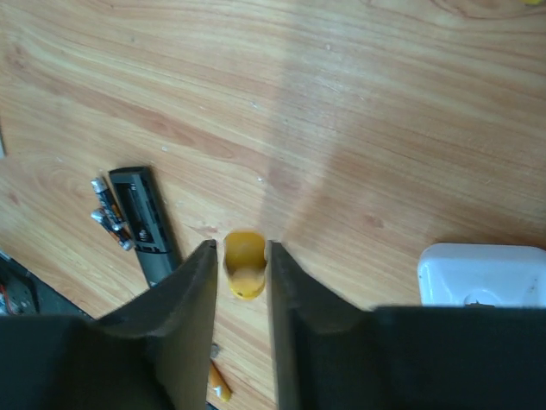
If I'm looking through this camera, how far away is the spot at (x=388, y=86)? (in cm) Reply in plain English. Roughly 15.3 cm.
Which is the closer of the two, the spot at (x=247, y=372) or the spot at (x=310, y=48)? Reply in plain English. Going with the spot at (x=310, y=48).
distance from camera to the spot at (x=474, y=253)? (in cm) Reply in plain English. That's 15.4 cm.
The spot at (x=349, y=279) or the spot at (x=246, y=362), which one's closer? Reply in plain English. The spot at (x=349, y=279) is closer to the camera.
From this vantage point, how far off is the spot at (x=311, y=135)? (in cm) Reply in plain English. 17.8 cm from the camera.
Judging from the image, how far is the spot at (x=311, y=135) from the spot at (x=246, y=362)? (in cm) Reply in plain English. The distance is about 19.7 cm.
